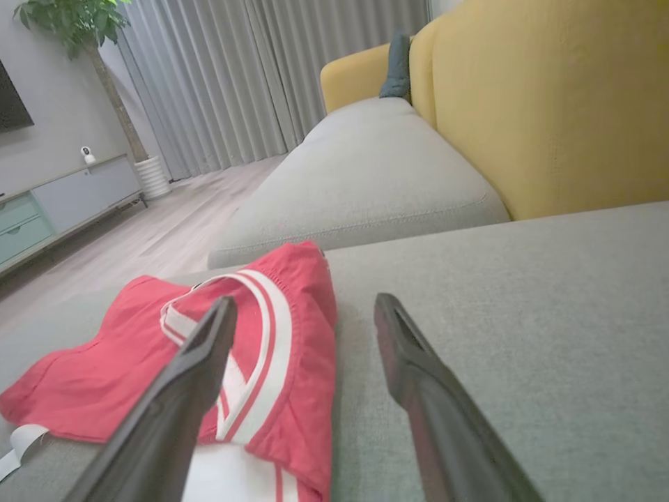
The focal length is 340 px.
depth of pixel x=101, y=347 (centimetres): 31.5
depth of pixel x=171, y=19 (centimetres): 328.2
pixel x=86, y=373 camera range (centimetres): 26.9
